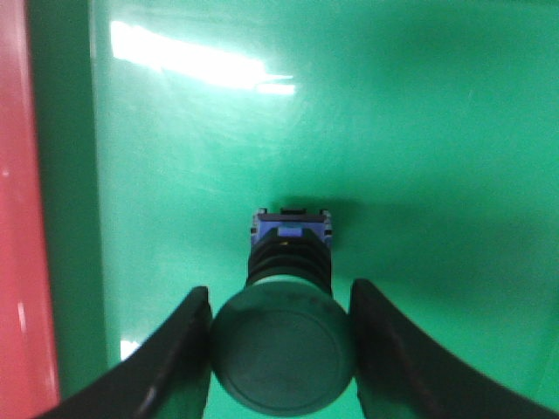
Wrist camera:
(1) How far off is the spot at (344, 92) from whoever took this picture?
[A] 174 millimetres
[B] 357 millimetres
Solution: A
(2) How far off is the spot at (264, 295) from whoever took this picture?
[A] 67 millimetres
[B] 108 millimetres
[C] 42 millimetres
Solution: B
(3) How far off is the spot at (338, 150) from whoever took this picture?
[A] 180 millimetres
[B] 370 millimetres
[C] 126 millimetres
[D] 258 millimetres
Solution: A
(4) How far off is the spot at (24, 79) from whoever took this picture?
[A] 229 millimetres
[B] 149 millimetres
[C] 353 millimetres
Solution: B
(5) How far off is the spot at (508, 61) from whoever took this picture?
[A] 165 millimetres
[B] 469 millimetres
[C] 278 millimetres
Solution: A
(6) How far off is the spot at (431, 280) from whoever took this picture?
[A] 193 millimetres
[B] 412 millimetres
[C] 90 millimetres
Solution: A
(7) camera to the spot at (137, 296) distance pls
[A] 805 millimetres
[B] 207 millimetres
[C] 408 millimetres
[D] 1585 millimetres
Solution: B
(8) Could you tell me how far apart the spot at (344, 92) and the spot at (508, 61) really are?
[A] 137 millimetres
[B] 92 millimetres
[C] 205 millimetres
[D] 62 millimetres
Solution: D
